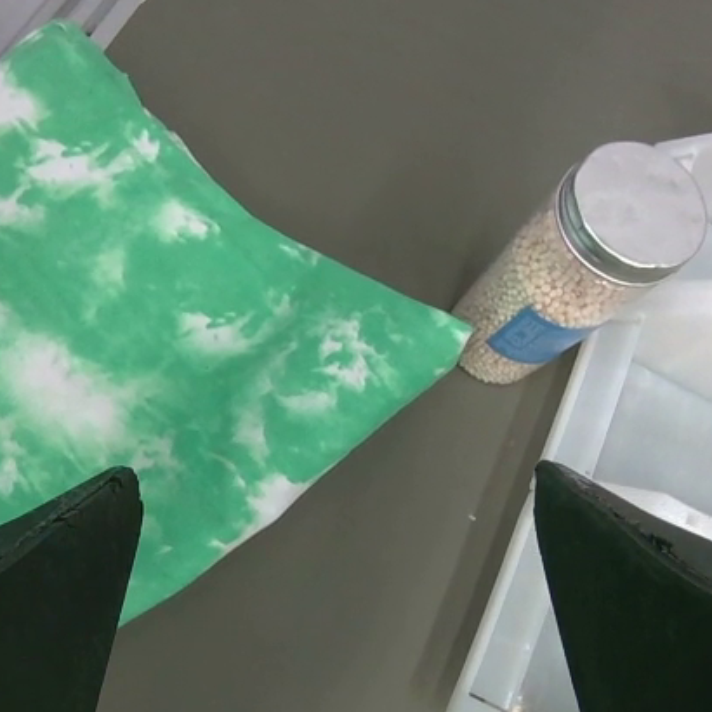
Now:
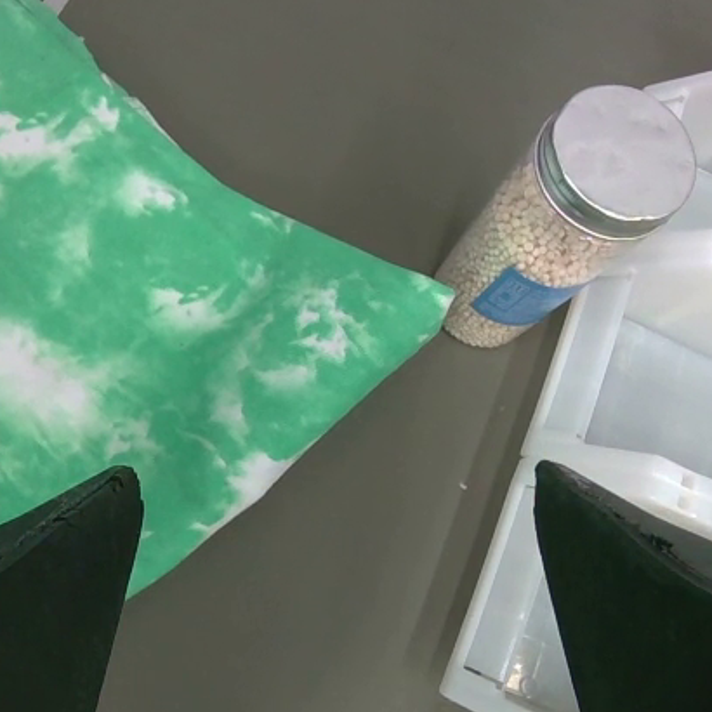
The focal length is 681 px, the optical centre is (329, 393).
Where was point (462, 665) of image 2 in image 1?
[468, 692]
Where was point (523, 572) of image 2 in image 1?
[530, 603]
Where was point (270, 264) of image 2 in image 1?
[295, 294]
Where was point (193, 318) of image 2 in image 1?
[220, 342]
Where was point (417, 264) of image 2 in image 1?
[435, 301]
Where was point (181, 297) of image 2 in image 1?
[209, 322]
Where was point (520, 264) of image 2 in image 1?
[537, 305]
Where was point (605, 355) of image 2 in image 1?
[614, 395]
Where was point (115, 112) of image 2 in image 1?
[156, 144]
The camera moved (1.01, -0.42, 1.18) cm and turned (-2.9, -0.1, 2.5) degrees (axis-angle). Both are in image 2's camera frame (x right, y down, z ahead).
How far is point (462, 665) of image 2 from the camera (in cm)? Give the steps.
Match in image 1: (468, 692)
Lens distortion: small
Without the rotation = (468, 692) rotated by (2.9, 0.1, -2.5) degrees = (478, 646)
Disparity in y = 646 − 665 = -19 px
Pixels from centre = 646 − 393 = 253 px
Depth = (focal length × move down − pixels from centre × move ahead) ÷ disparity = (681 × (-0.42) − 253 × 1.18) ÷ (-19) = (-286.02 − 298.54) ÷ (-19) = -584.56 ÷ (-19) = 30.8 cm
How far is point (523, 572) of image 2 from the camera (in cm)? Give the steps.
Match in image 1: (530, 603)
Lens distortion: small
Without the rotation = (530, 603) rotated by (2.9, 0.1, -2.5) degrees = (537, 557)
Disparity in y = 557 − 572 = -15 px
Pixels from centre = 557 − 393 = 164 px
Depth = (focal length × move down − pixels from centre × move ahead) ÷ disparity = (681 × (-0.42) − 164 × 1.18) ÷ (-15) = (-286.02 − 193.52) ÷ (-15) = -479.54 ÷ (-15) = 32.0 cm
